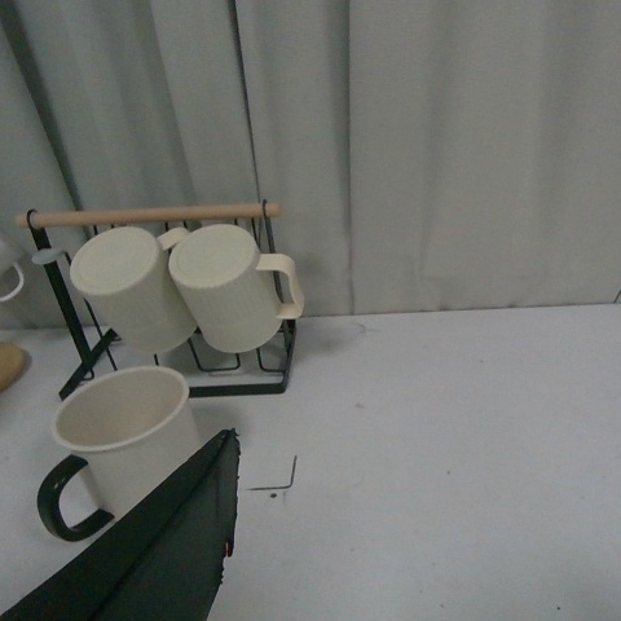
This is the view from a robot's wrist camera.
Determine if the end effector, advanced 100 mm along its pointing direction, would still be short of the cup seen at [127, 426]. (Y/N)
Y

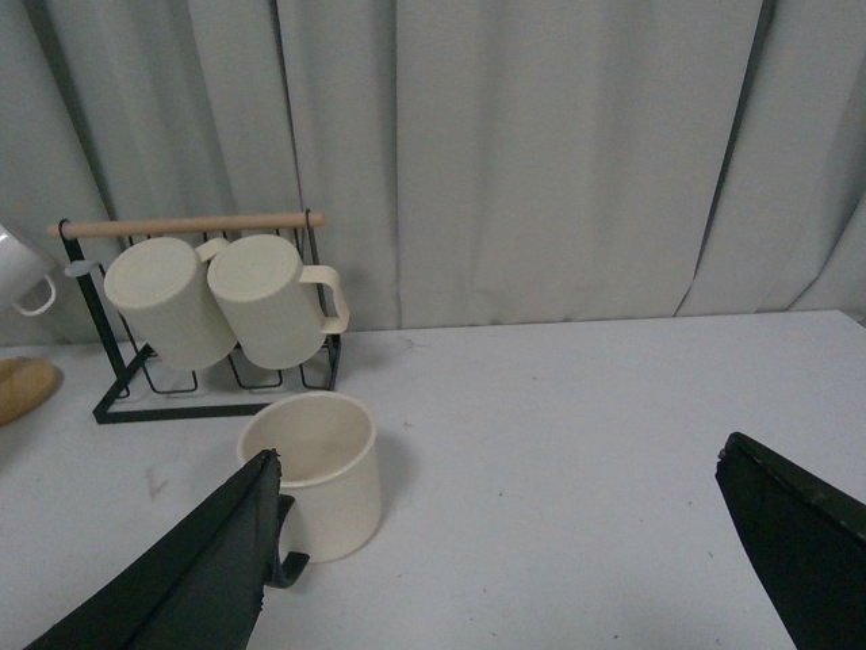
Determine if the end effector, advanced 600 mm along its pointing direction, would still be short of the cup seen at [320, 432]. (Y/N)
N

